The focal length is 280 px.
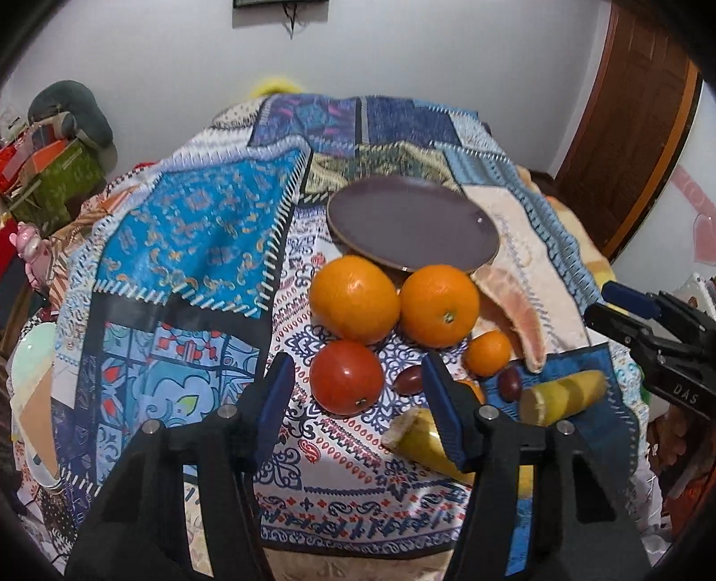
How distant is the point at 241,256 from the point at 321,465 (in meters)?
0.196

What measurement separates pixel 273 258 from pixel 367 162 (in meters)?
0.258

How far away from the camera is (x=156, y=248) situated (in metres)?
0.215

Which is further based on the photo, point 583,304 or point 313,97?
point 313,97

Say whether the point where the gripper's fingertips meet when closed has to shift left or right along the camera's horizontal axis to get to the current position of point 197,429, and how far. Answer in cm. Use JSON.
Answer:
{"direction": "left", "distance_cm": 4.6}

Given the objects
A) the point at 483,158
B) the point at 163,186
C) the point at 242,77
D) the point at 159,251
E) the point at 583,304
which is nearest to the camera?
the point at 159,251

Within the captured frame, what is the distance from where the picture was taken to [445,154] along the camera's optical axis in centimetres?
44.7

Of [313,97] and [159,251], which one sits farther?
[313,97]

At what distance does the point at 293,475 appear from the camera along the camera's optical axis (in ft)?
0.420

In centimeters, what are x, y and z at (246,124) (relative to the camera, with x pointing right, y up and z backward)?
(-20.3, 29.5, -40.2)

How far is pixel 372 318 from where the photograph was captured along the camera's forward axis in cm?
17.3

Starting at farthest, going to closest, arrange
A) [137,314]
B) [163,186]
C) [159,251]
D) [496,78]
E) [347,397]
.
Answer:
[496,78] → [163,186] → [159,251] → [137,314] → [347,397]

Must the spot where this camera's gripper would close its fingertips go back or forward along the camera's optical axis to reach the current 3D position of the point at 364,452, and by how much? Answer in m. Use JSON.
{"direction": "forward", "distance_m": 0.022}

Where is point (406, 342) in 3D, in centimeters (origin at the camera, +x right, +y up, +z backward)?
(3.7, -4.2, -21.2)

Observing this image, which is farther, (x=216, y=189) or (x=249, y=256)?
(x=216, y=189)

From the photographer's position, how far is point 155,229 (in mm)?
221

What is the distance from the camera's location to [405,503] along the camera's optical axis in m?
0.128

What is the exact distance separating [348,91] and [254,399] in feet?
4.590

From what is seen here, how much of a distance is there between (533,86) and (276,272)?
6.360ft

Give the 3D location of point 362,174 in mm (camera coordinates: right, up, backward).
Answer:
(5, 170, -385)

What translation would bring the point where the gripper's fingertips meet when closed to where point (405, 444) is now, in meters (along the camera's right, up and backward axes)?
(0.027, -0.056, -0.009)

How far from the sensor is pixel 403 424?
0.148 metres

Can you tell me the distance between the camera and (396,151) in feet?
1.379

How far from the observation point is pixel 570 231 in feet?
1.145

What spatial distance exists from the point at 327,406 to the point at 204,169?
0.378 metres

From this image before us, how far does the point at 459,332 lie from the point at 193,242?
253mm

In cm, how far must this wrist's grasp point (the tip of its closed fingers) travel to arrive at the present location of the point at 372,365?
3.9
